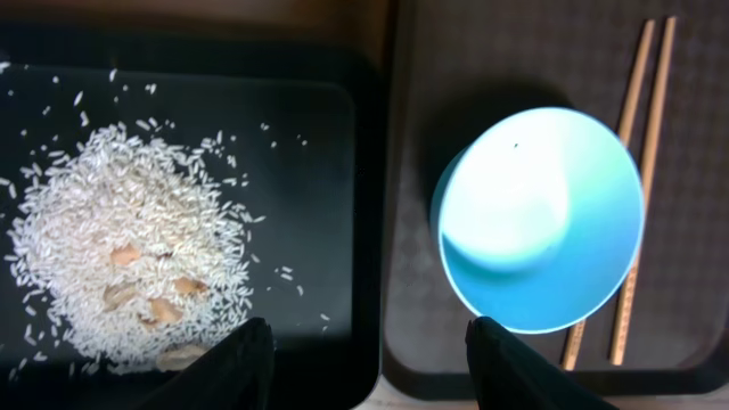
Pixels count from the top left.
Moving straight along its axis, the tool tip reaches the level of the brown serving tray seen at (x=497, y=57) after 17 centimetres.
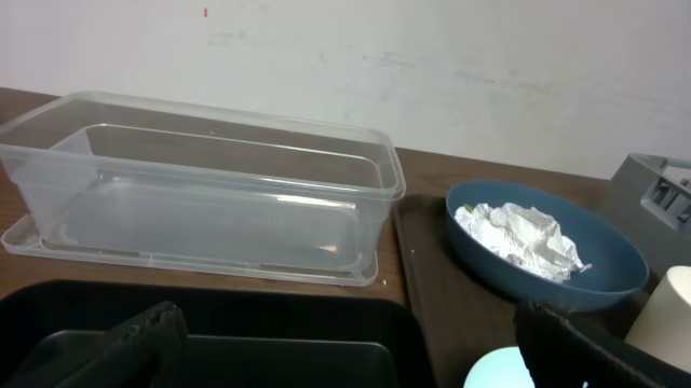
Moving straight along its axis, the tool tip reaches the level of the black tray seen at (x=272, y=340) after 12 centimetres.
